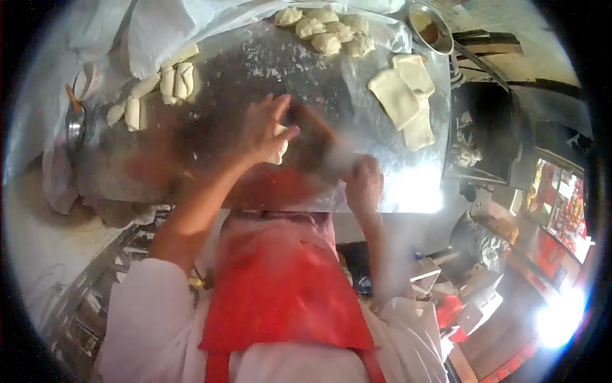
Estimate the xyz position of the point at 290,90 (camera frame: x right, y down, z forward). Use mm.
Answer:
(-26, -244, 417)

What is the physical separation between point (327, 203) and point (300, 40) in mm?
434

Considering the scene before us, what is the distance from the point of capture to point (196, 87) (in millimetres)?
384

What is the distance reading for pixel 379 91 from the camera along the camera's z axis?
17.00 inches

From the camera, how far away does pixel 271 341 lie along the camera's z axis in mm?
155

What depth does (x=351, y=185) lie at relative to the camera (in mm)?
444

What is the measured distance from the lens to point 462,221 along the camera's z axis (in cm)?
151.5

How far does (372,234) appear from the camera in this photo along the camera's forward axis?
0.41 m

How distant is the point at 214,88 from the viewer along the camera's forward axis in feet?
1.28

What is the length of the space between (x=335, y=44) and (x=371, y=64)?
0.12 m

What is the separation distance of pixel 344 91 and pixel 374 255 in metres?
0.40

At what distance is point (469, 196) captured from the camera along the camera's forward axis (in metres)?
1.45

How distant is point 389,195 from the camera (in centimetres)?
53.9

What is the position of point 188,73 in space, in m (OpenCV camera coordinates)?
(-0.266, -0.285, 0.340)

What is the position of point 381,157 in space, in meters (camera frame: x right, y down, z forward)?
(0.218, -0.101, 0.494)
